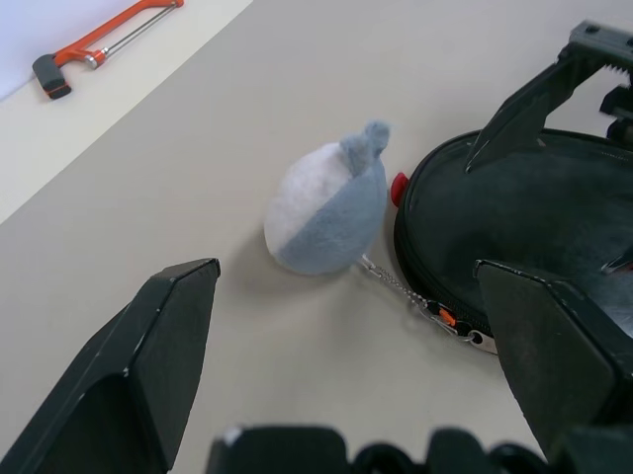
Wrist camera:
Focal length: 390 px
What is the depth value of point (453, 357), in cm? Point (453, 357) sits about 21.2 centimetres away.
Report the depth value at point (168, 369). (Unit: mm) About 69 millimetres from the camera.
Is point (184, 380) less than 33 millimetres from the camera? Nope
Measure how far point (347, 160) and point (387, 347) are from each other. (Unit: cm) Looks like 10.6 centimetres.
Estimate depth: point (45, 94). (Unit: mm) Depth: 437 millimetres.
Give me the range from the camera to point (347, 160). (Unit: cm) About 20.3 centimetres from the camera.
